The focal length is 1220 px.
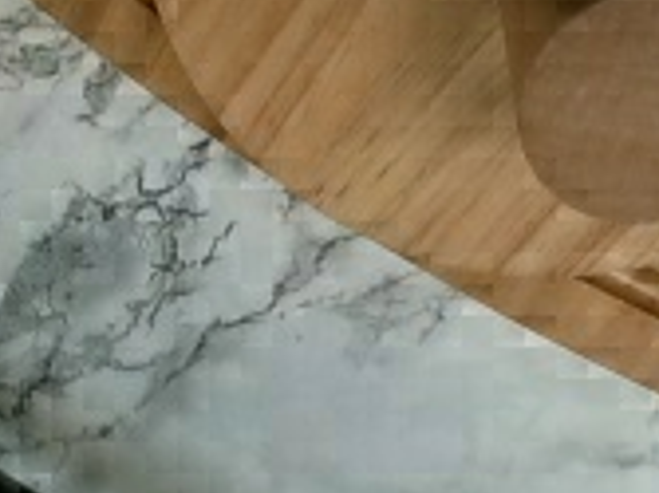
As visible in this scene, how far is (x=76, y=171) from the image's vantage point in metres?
0.300

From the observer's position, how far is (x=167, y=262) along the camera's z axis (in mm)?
303

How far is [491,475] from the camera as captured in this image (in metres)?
0.309

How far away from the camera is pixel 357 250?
29.7cm

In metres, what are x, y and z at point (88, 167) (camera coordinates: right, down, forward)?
(-0.059, -0.019, 0.299)

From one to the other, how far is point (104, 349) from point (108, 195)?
40mm

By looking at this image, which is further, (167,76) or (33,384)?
(33,384)

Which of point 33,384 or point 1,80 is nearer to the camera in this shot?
point 1,80

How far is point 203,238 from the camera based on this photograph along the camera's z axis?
0.300 m

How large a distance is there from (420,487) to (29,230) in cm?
11.7

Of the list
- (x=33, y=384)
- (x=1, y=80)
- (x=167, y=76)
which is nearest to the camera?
(x=167, y=76)

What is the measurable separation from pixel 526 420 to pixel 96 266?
0.372 ft

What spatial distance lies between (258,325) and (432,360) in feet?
0.144

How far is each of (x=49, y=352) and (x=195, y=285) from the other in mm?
43

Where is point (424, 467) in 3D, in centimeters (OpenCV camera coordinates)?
(2.4, 5.6, 31.1)

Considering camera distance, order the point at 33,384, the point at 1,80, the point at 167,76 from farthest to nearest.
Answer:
the point at 33,384
the point at 1,80
the point at 167,76

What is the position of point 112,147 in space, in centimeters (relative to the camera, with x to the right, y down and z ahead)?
(-5.3, -2.4, 29.7)

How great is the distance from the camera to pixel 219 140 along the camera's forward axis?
0.900ft

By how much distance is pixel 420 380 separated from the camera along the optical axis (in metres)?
0.304

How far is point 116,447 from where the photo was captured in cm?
31.9

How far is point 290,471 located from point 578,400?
7.5cm

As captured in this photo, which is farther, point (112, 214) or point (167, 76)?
point (112, 214)

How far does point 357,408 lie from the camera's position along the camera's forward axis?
308 mm
